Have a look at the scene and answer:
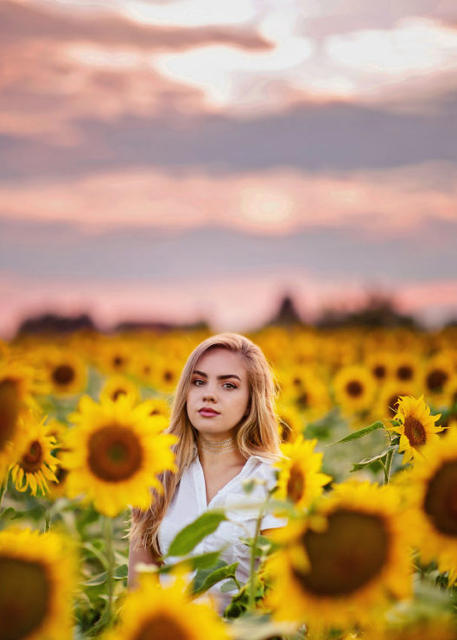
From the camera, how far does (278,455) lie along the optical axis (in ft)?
13.3

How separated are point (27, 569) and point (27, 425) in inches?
17.6

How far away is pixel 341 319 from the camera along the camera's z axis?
19205 mm

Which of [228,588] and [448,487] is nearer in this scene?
[448,487]

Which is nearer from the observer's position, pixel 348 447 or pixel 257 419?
pixel 257 419

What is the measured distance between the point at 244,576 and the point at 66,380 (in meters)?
6.00

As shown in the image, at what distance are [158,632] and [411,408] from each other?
5.52ft

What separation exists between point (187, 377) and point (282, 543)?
8.15 feet

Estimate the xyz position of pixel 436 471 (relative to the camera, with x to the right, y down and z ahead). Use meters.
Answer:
(0.55, 0.40, 2.11)

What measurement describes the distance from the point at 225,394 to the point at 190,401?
0.19 metres

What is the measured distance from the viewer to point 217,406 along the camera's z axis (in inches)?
157

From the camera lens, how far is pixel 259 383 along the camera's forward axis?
4240 mm

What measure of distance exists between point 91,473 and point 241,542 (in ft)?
4.93

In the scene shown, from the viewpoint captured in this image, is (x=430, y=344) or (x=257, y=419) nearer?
(x=257, y=419)

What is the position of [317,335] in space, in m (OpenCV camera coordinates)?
(1.92, 0.33, 17.25)

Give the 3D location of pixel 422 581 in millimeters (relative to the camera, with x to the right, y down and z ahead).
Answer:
(616, 830, 2523)

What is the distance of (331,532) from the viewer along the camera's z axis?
182 cm

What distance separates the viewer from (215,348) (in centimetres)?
432

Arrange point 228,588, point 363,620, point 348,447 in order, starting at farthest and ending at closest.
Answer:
point 348,447
point 228,588
point 363,620

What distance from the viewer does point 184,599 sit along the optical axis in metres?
1.84

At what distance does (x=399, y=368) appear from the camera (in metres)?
9.29

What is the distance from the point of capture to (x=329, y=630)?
2.07m

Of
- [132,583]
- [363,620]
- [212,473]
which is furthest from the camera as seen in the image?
[212,473]
